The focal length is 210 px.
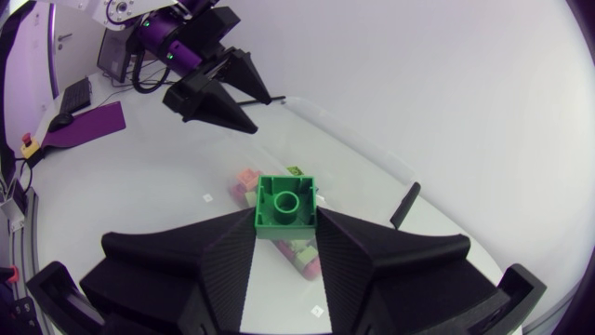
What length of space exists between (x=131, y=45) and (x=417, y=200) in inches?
27.93

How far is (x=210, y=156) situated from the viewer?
48.4 centimetres

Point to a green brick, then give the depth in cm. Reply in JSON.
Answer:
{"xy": [285, 202], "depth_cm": 11.5}

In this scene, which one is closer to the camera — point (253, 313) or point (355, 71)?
point (253, 313)

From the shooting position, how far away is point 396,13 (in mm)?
421

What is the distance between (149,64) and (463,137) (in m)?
1.558

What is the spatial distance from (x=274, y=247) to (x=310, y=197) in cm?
25.0

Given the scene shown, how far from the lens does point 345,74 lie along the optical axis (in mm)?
605

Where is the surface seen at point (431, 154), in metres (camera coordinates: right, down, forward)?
(0.397, -0.005, 0.493)

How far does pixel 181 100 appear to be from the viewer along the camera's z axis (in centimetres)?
17.6

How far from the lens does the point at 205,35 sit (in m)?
0.185

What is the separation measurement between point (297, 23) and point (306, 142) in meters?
0.506

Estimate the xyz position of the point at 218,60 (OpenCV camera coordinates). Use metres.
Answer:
(-0.086, -0.118, 0.231)

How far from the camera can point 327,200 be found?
1.336 ft

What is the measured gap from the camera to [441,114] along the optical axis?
44.4 centimetres

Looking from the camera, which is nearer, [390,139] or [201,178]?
[201,178]

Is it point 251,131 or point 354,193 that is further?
point 354,193

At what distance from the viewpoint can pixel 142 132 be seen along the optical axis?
495 millimetres
